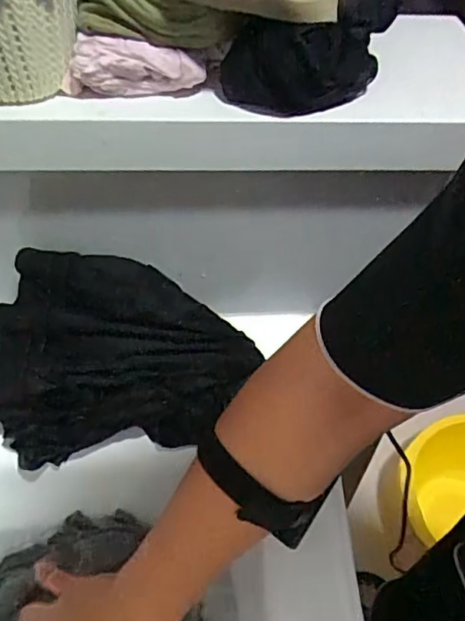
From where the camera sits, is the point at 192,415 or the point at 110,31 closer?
the point at 110,31

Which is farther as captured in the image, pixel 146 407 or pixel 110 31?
pixel 146 407

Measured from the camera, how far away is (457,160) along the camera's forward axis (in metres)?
0.42

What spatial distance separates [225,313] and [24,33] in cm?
31.7

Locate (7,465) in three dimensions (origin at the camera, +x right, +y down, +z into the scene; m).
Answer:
(-0.201, 0.138, 0.496)

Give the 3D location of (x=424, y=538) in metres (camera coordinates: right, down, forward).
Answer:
(0.356, 0.421, 1.018)

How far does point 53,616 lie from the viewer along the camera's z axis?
41.3 cm

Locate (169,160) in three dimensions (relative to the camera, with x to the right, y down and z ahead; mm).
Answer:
(-47, -113, 407)

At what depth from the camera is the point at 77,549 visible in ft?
1.62

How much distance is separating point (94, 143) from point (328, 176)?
0.592 ft

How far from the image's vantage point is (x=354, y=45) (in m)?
0.38

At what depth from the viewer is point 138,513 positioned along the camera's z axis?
0.53m

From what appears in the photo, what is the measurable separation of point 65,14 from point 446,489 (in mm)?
919

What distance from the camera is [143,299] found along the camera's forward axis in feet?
1.56

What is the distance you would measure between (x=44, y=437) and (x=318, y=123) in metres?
0.34

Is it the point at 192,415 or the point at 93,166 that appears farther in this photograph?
the point at 192,415

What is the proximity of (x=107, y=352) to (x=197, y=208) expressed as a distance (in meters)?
0.14

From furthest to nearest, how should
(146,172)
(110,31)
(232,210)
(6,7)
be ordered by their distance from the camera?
(232,210) → (146,172) → (110,31) → (6,7)

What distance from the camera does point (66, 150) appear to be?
39.8 centimetres

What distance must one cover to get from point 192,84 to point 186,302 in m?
0.18

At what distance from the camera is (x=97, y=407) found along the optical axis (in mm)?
465

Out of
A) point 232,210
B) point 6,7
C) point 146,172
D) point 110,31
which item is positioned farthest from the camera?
point 232,210

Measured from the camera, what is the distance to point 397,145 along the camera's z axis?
408 mm
